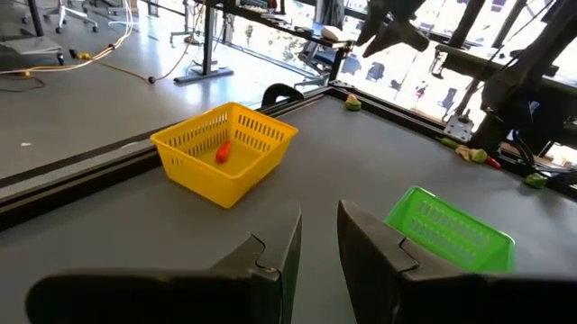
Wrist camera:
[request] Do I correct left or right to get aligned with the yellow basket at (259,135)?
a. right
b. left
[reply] b
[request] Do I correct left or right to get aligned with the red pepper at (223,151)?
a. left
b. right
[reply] a
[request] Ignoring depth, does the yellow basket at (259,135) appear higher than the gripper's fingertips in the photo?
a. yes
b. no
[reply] a
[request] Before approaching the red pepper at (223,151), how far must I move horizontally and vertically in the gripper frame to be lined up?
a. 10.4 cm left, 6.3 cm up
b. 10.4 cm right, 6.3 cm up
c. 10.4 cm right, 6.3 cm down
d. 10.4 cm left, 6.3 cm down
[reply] d
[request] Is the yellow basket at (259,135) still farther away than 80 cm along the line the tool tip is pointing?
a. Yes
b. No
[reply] b
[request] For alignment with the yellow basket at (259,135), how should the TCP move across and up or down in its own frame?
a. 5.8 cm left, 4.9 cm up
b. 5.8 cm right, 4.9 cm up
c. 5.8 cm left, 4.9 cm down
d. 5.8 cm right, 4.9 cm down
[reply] c
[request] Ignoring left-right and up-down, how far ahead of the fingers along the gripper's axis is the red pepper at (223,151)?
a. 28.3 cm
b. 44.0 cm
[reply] a
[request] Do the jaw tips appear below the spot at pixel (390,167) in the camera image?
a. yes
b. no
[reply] a
